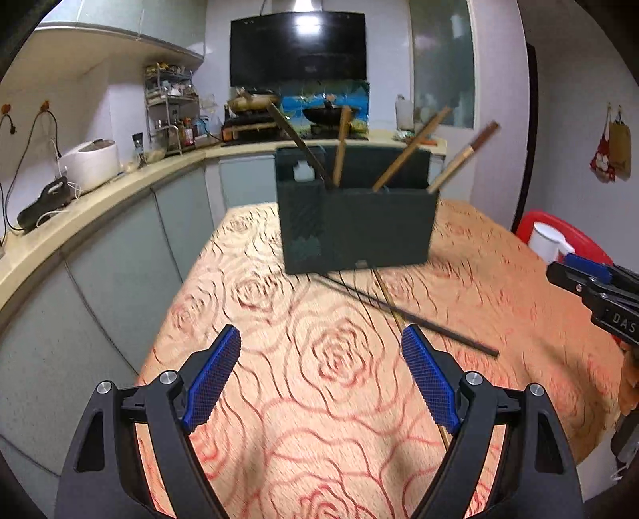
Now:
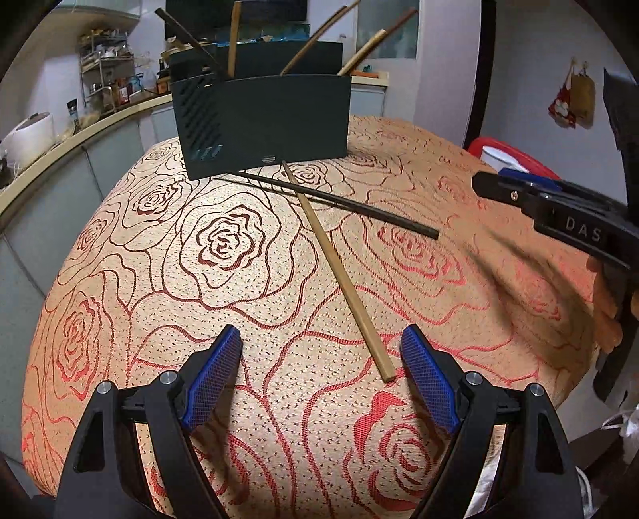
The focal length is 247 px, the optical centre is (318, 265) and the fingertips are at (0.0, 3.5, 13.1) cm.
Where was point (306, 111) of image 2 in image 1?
[399, 225]
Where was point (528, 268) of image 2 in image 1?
[560, 374]
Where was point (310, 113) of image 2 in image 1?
[402, 227]
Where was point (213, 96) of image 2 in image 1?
[321, 205]
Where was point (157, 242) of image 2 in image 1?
[272, 347]
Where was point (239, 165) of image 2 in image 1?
[333, 265]
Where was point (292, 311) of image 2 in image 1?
[398, 422]
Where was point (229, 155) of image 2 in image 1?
[326, 257]
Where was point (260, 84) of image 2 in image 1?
[364, 200]
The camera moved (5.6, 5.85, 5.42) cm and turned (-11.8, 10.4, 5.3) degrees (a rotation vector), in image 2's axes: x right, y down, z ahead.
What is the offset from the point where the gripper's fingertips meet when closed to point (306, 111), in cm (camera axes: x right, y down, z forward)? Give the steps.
Match in image 1: (399, 225)
Lens distortion: too large to triangulate
Estimated depth ≈ 24.6 cm
Right of the camera ≈ -1.5 cm
Down from the camera ≈ -17.9 cm
From the fingertips = (right, down, depth) − fingertips = (-1.5, -17.9, 24.6) − (0.0, 3.5, 13.1) = (-1.5, -21.4, 11.5) cm
If I closed now, would that point be between the fingertips? no
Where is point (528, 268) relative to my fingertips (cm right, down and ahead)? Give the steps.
Match in image 1: (560, 374)
Lens distortion: too large to triangulate
Estimated depth ≈ 16.7 cm
Right of the camera ≈ 19.4 cm
Down from the camera ≈ 0.3 cm
From the fingertips = (right, down, depth) − fingertips = (19.4, 0.3, 16.7) − (0.0, 3.5, 13.1) = (19.4, -3.2, 3.6) cm
If I closed now, would that point be between the fingertips? no
